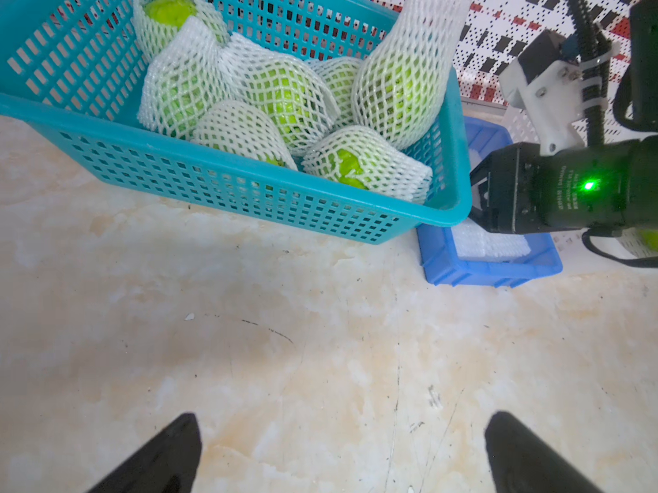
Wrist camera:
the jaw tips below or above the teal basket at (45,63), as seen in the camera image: Below.
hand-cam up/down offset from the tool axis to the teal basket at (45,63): 11.2 cm up.
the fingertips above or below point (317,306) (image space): Below.
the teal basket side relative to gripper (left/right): Left.
